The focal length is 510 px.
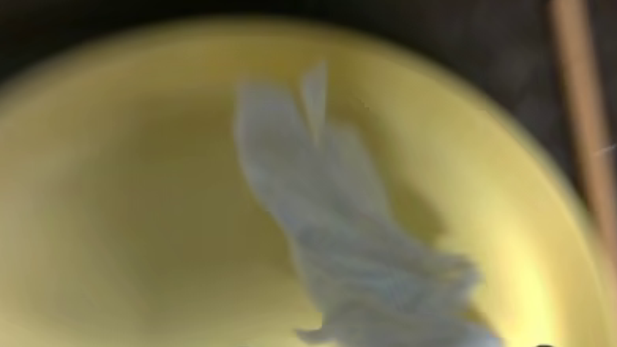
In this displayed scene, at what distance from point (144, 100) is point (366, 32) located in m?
0.066

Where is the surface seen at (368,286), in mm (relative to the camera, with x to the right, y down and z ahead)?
(16, 31, 137)

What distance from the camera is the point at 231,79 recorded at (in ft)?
0.469

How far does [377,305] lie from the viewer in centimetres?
13.7

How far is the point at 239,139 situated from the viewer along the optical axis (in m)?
0.146

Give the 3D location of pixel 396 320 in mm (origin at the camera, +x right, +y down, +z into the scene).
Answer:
(24, 40, 136)

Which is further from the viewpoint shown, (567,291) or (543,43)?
(543,43)

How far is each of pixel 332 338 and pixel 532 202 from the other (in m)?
0.067

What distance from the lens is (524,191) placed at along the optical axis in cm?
13.6

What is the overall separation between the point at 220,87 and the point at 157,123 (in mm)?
19

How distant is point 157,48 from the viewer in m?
0.133

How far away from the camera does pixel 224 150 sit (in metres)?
0.147

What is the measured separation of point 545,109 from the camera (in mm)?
154

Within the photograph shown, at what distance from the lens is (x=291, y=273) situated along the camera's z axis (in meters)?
0.142

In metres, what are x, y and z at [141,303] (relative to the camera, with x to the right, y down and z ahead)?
(-0.044, 0.035, 0.143)

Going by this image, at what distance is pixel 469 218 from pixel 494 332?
3.4cm

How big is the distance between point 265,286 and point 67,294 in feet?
0.164

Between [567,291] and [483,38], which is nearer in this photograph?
[567,291]

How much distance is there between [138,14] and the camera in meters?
0.153

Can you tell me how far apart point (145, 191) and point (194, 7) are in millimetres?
54

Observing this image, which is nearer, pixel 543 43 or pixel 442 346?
pixel 442 346
